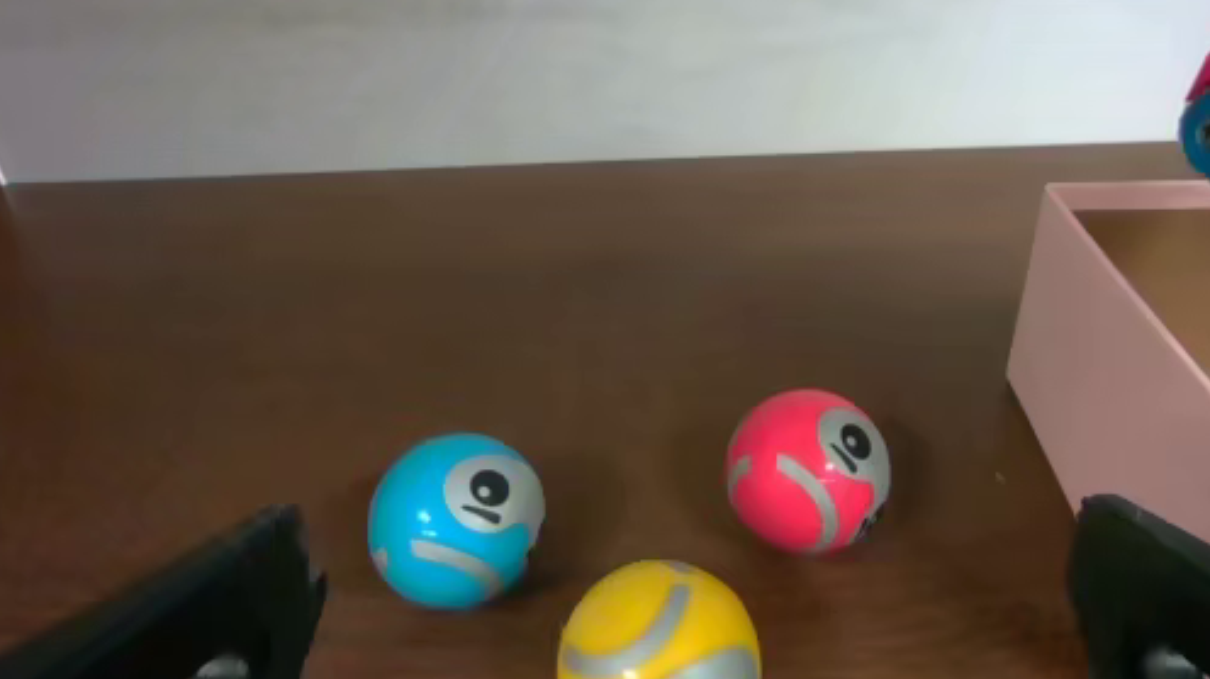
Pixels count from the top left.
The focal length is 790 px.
Q1. If the yellow ball located at column 658, row 641 were knocked directly away from the blue ball located at column 458, row 507, would it slide toward the left or right edge of the picture?
A1. right

Q2. In pixel coordinates, is x of the yellow ball located at column 658, row 641 minus x of the blue ball located at column 458, row 507 negative or positive?
A2. positive

